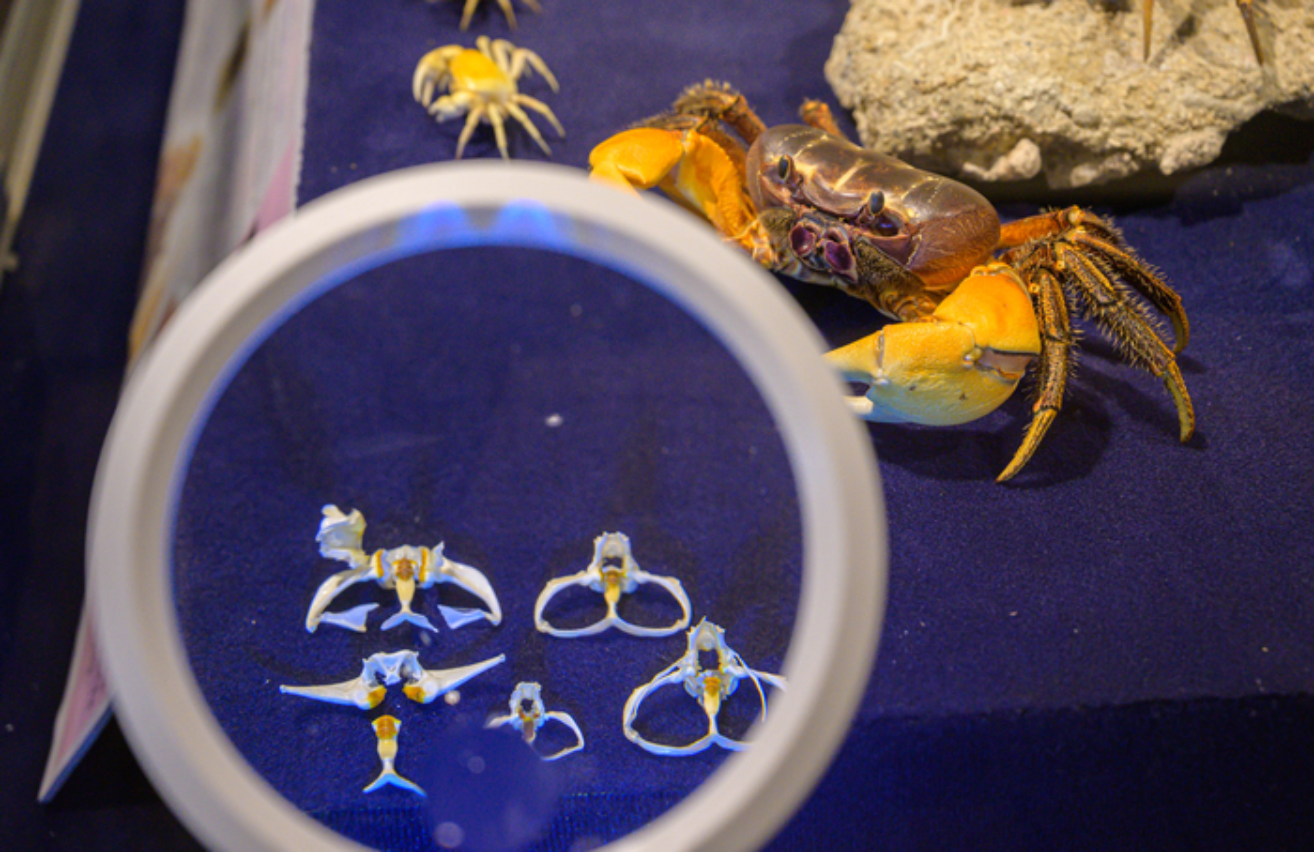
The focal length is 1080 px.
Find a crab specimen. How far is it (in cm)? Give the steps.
Position in the image: (905, 263)
Edge pixels: (618, 134), (1187, 393)
Size in pixels = √((1187 - 618)² + (393 - 134)²) = 625 px
Physical size ≈ 22.0 cm
Distance = focal length × physical size / size in pixels = 1080 × 22.0 / 625 = 38.0 cm
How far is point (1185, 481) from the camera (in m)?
0.381
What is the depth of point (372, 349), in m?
0.389
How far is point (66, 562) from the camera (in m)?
0.469
